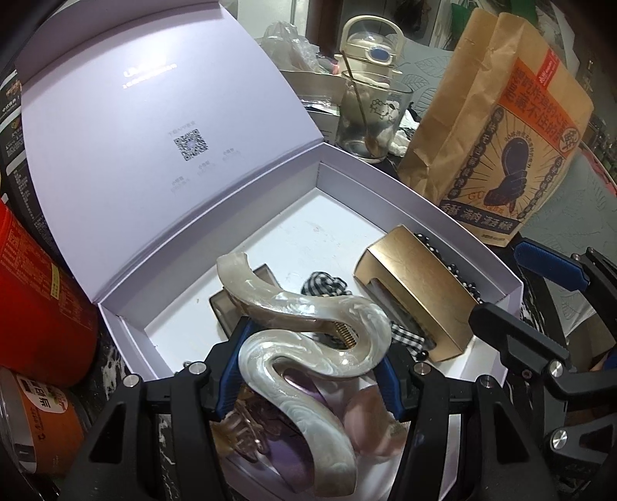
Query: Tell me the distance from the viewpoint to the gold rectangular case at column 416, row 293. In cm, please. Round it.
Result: 14 cm
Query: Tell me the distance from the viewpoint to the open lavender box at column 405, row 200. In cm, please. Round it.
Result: 18 cm
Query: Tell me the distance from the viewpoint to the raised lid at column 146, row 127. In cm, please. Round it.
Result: 11 cm
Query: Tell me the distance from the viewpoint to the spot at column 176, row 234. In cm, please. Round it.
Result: 13 cm
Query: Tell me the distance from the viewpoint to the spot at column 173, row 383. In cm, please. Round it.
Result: 6 cm
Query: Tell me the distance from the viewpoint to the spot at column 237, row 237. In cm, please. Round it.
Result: 19 cm
